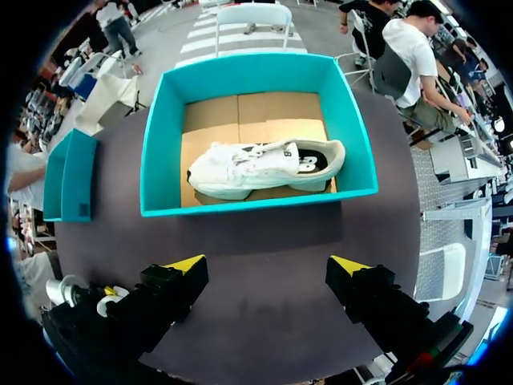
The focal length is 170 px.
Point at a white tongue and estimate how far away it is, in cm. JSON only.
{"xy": [282, 158], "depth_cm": 25.7}
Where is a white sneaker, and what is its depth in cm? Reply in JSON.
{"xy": [228, 172], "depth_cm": 27.0}
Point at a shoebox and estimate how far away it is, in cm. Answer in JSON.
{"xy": [257, 98], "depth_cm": 37.1}
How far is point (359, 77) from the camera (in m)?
1.26
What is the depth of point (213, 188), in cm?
28.7
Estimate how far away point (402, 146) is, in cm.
38.7
